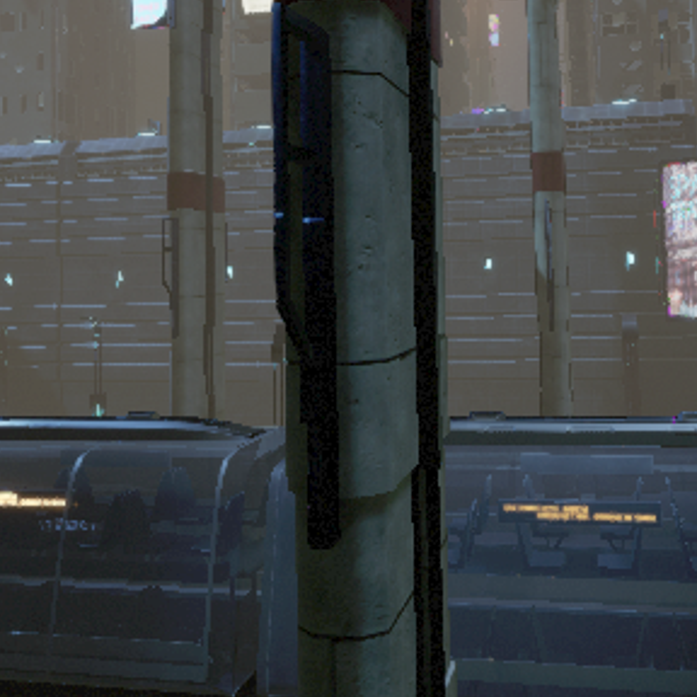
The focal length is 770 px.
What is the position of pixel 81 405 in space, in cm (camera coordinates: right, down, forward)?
(-1238, 223, 4061)

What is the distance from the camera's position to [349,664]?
570cm

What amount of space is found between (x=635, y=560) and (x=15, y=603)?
10.6m

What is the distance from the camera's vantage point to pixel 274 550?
10665 millimetres

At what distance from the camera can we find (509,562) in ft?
36.7

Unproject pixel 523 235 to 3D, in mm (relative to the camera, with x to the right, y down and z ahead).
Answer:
(7592, -4910, 32321)

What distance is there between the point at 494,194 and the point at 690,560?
25016 mm

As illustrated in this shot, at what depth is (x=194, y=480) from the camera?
24.1m

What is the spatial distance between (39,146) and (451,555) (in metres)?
37.2

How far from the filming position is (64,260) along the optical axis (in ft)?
132

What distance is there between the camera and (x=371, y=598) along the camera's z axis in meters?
5.66

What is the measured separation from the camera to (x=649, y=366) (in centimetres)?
3122

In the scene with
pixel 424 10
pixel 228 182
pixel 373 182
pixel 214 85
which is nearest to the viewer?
pixel 373 182

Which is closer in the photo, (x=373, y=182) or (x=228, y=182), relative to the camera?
(x=373, y=182)

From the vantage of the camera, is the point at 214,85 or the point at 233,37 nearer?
the point at 214,85

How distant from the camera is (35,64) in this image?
5638 cm

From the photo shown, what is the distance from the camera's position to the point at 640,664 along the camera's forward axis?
10.7 meters

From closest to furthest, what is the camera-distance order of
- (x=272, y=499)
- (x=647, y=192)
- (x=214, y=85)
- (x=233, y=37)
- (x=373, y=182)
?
(x=373, y=182) < (x=272, y=499) < (x=214, y=85) < (x=647, y=192) < (x=233, y=37)

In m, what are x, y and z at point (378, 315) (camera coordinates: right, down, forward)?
(0.23, -0.26, 5.43)

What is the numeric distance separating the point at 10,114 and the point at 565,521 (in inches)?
2282

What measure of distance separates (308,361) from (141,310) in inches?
1378

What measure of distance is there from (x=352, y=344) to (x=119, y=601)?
1040 centimetres

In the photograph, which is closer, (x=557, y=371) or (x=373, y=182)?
(x=373, y=182)
